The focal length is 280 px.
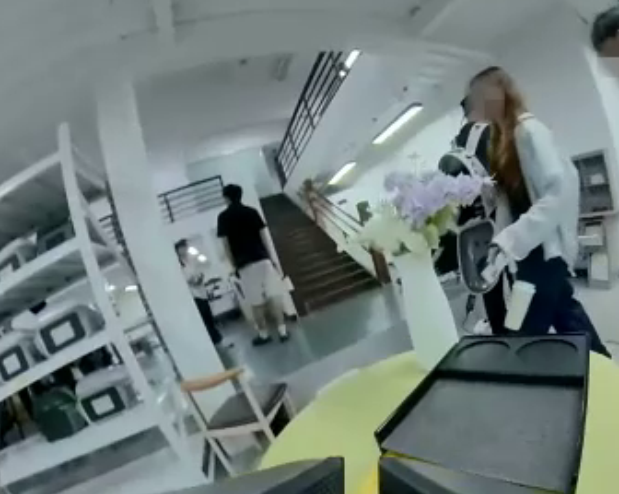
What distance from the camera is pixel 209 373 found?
5.662ft

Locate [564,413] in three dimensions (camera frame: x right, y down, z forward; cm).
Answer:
(25.5, 15.4, 17.1)

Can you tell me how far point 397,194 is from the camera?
0.482m

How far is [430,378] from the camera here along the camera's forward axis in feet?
1.099

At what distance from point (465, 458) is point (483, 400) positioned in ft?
0.308

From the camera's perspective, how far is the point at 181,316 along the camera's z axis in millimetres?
1733

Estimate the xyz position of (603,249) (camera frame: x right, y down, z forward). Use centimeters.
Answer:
(277.4, -17.5, 183.3)

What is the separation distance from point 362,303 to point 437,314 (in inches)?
127.91

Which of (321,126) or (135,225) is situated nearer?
(135,225)

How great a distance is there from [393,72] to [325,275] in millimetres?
3143

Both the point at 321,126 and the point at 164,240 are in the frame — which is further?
the point at 321,126

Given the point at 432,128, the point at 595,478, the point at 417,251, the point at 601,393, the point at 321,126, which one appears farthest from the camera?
the point at 321,126

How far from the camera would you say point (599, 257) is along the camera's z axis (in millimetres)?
1867

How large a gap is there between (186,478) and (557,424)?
1.807 meters

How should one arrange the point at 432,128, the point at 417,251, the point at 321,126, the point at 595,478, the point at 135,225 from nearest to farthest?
1. the point at 595,478
2. the point at 417,251
3. the point at 135,225
4. the point at 432,128
5. the point at 321,126

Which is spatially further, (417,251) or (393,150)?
(393,150)

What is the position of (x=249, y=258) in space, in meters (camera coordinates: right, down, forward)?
(-0.659, 0.120, 3.119)

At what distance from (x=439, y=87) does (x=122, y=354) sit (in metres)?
4.839

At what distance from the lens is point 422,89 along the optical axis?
395.4 cm

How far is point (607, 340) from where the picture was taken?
1.153 m

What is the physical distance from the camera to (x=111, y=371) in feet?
4.526

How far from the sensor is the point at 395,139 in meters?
5.047

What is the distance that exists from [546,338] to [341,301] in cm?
388.2
